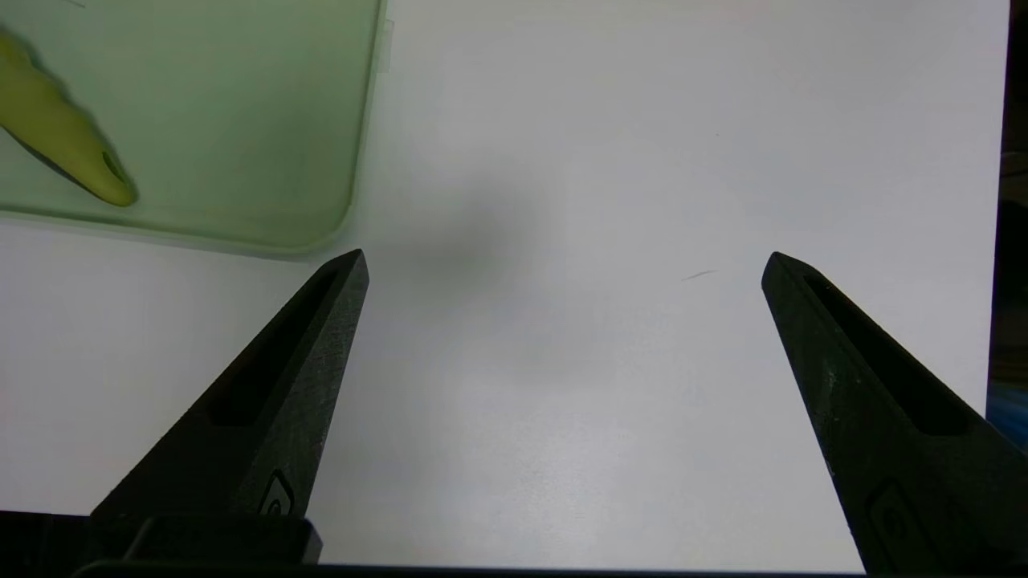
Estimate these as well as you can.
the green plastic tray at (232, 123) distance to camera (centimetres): 27.6
